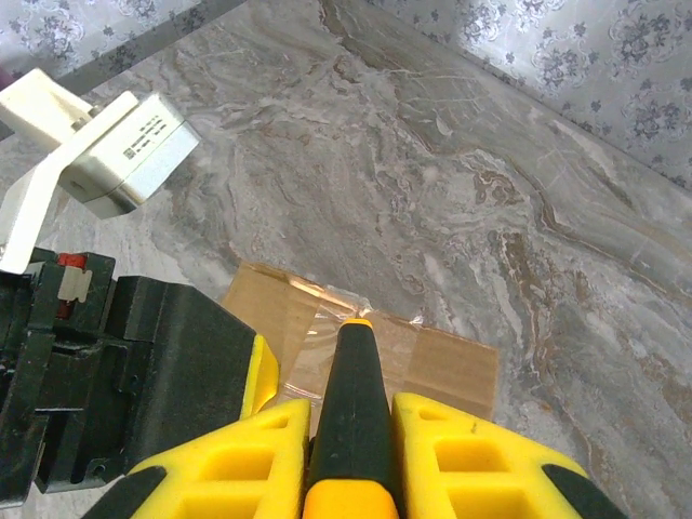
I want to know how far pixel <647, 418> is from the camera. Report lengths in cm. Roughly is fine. 34cm
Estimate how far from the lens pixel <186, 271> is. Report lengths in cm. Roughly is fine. 39cm
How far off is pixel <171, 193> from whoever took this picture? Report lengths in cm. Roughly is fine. 43cm
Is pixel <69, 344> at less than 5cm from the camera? nope
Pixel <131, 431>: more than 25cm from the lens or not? nope
